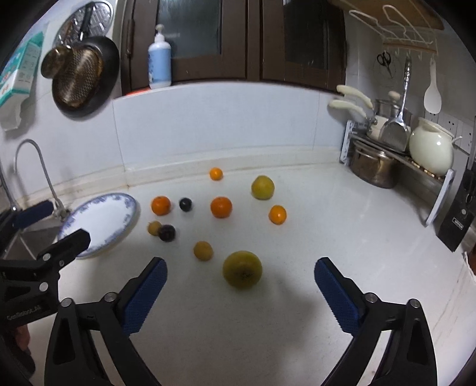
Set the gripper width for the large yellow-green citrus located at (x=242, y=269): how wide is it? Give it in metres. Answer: Around 0.047 metres, I'd say.
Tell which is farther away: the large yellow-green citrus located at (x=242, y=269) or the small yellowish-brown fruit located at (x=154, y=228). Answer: The small yellowish-brown fruit.
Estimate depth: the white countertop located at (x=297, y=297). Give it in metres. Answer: Depth: 0.204 metres.
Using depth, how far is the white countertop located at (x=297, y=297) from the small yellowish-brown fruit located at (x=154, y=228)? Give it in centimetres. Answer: 24.7 centimetres or so.
